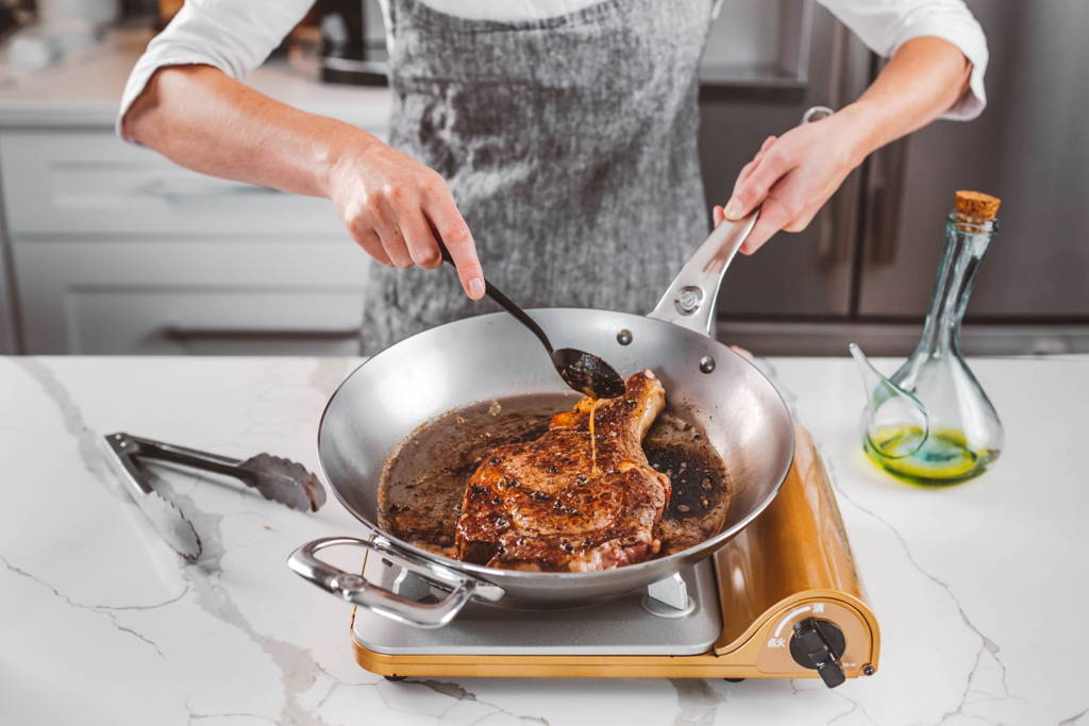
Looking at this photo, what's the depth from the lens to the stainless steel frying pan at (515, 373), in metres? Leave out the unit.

1.143

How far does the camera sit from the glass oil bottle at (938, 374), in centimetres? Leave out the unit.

112.4

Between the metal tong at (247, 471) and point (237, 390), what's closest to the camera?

metal tong at (247, 471)

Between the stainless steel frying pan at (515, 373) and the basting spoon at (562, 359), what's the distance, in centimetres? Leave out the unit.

4.4

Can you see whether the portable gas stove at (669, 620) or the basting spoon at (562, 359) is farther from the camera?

basting spoon

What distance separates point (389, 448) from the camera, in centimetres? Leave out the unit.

106.4

